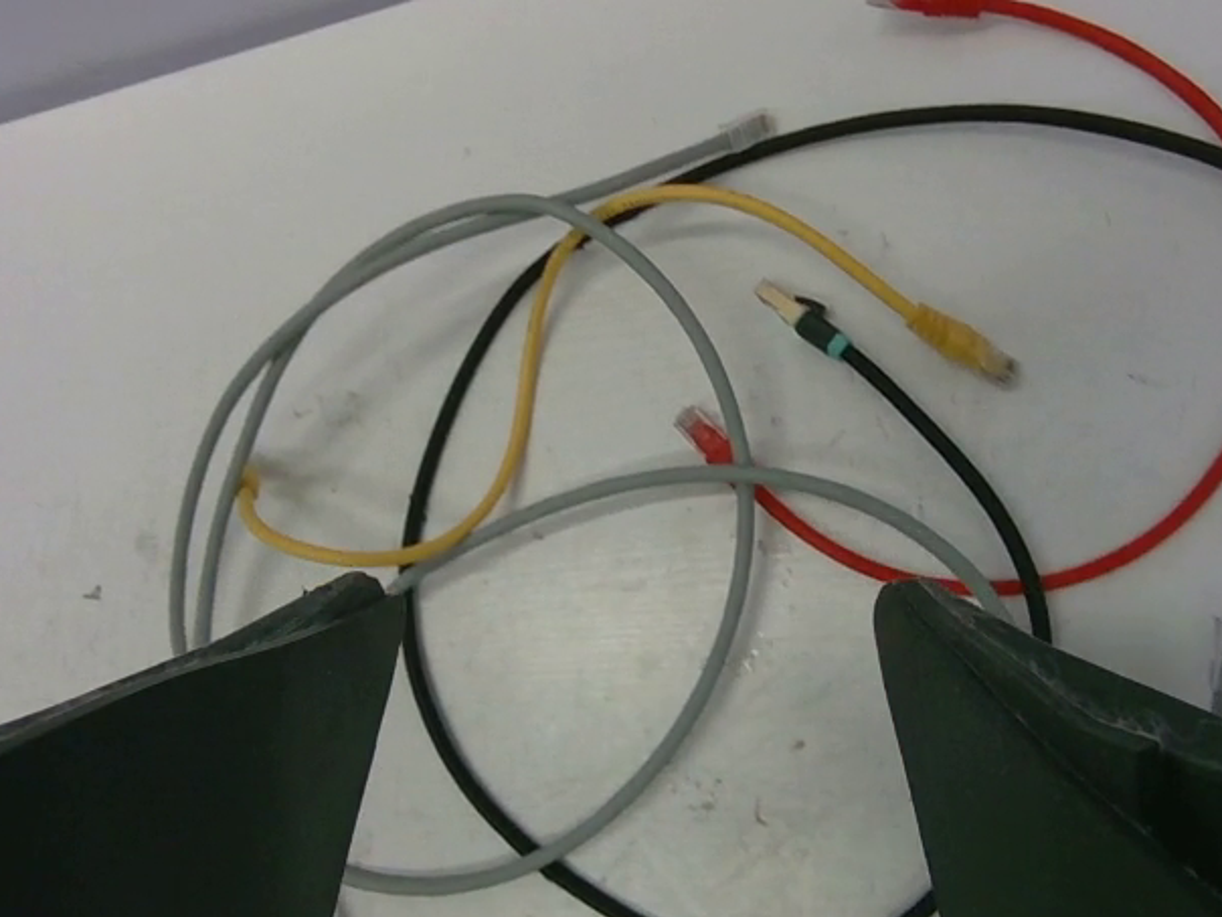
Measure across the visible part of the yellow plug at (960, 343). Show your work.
Real size ≈ 4.4 cm
Opposite edges: (910, 318), (1016, 371)
Size in the image = √((1016 − 910)² + (371 − 318)²) = 119 px
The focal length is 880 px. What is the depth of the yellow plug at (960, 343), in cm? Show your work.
Depth = focal length × real size / size in the image = 880 × 4.4 / 119 = 32.5 cm
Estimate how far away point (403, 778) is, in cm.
36.2
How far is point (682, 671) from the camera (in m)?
0.337
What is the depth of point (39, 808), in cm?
6.2
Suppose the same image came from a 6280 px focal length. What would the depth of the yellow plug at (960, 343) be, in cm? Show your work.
Depth = focal length × real size / size in the image = 6280 × 4.4 / 119 = 232.2 cm
